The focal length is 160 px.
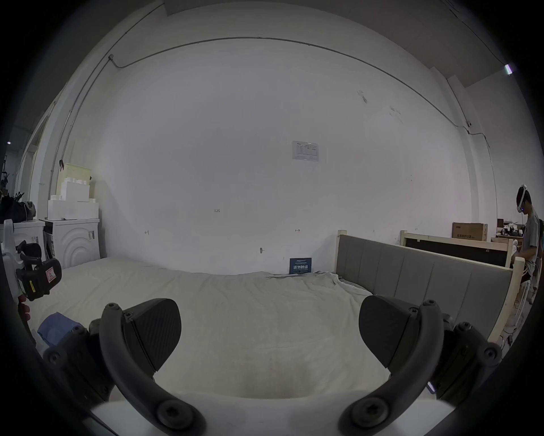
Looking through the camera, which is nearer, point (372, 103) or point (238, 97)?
point (238, 97)

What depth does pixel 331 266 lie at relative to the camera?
4.088 feet

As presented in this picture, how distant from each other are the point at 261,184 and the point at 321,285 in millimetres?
812

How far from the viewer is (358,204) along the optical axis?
1.272 m

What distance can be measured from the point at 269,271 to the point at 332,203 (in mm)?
738

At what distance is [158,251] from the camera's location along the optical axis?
1.097 meters

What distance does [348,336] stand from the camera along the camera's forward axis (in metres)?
0.426

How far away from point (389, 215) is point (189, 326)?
5.724 feet

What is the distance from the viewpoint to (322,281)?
96.7 cm

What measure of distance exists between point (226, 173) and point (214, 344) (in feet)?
3.536

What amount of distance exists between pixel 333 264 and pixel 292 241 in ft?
1.359

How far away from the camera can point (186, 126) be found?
3.645 feet

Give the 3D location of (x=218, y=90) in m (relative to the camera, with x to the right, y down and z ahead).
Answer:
(-0.499, -1.182, 1.128)

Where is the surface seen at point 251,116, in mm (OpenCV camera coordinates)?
(-174, -852, 1167)

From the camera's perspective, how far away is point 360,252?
2.765ft

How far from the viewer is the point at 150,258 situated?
108.5cm

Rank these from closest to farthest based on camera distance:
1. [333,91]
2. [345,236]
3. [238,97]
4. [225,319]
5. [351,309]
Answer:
[225,319], [351,309], [345,236], [238,97], [333,91]

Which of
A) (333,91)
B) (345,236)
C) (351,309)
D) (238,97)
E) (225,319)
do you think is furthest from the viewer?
(333,91)

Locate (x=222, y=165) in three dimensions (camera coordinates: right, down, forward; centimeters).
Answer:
(-38.1, -40.8, 115.3)

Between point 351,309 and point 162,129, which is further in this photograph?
point 162,129

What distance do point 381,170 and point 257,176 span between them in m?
1.202

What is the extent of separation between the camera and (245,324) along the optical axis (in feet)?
1.744

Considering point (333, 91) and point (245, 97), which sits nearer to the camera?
point (245, 97)
